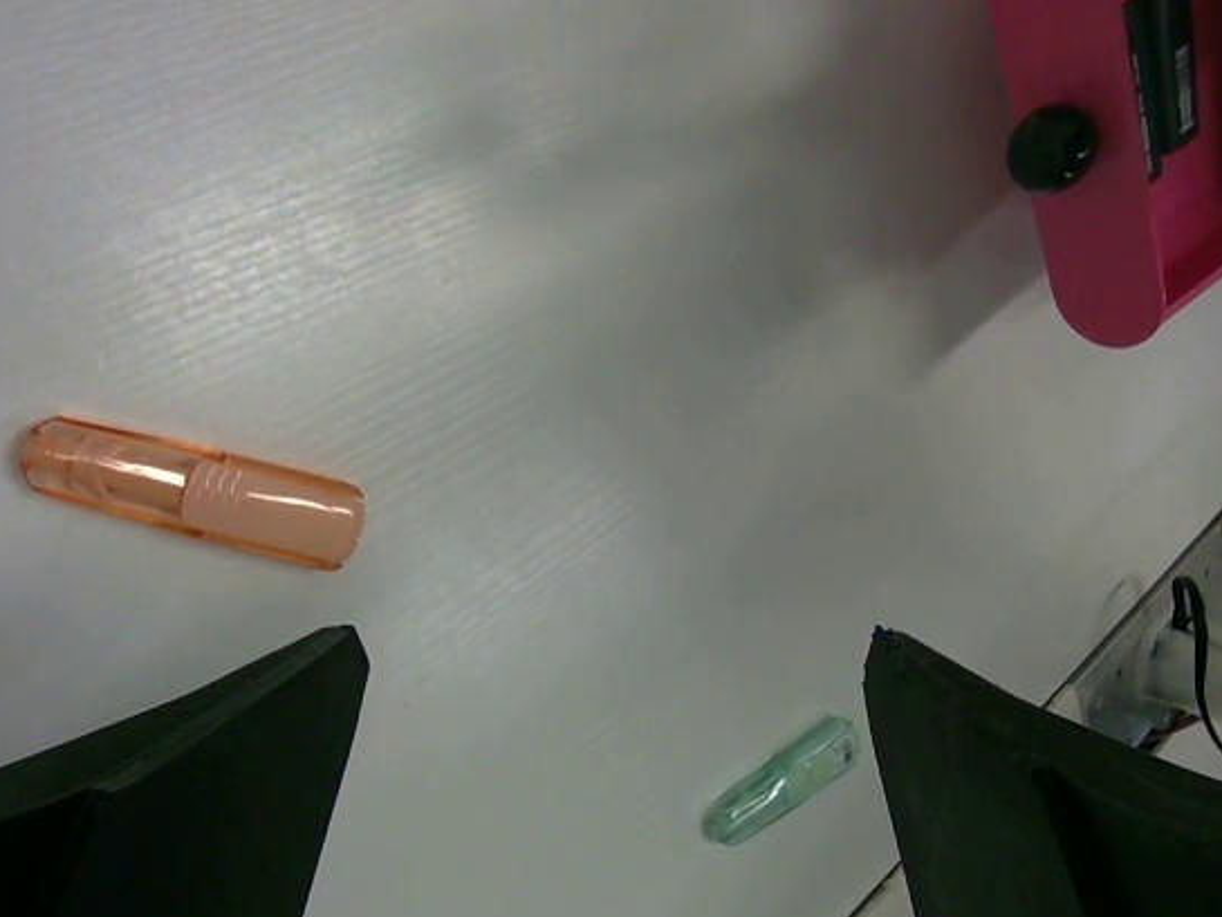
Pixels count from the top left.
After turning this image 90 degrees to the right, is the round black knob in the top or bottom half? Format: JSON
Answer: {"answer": "bottom"}
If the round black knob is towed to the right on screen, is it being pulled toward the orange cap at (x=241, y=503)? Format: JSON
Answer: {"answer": "no"}
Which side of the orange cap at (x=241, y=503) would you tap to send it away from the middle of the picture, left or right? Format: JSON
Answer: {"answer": "right"}
